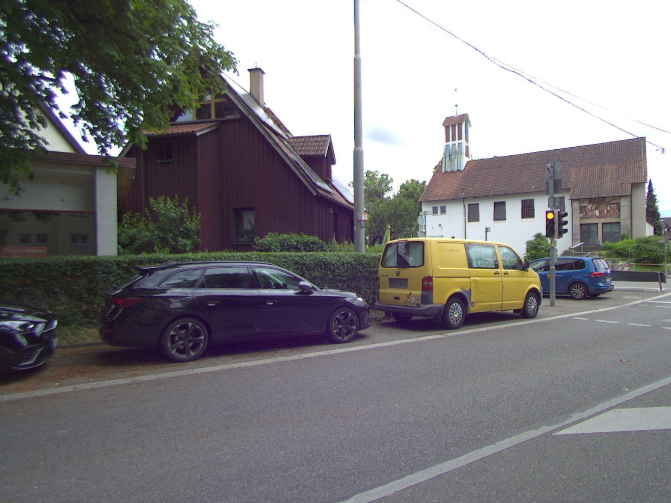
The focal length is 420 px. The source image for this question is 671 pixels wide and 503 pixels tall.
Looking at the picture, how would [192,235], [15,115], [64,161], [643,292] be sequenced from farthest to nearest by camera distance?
1. [643,292]
2. [192,235]
3. [64,161]
4. [15,115]

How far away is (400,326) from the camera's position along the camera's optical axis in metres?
9.21

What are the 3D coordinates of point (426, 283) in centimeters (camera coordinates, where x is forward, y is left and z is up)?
(873, -191, -66)

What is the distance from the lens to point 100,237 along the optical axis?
12.7 m

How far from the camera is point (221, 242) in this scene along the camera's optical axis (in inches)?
673

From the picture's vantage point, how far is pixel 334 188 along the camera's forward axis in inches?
820

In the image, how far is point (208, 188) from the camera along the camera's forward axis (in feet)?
54.5

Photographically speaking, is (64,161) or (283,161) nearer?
(64,161)

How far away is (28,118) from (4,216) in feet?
31.4

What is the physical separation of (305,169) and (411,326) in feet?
28.8

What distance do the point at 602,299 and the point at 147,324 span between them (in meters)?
14.5

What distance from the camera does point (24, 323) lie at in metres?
5.57

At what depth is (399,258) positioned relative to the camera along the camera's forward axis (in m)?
10.1

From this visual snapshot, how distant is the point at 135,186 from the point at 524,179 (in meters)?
44.6

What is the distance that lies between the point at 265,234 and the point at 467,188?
1677 inches

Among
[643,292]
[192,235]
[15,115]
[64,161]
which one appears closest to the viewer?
[15,115]

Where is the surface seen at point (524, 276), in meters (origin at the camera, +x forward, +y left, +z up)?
(10.56, -4.88, -0.62)

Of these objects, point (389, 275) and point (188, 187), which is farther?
point (188, 187)

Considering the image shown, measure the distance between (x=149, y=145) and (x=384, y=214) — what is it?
34.6 ft

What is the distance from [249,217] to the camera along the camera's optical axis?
20173mm

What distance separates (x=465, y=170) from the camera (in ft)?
183

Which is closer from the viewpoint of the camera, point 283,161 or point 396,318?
point 396,318

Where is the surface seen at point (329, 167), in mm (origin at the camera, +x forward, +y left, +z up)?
(20292, 260, 3891)
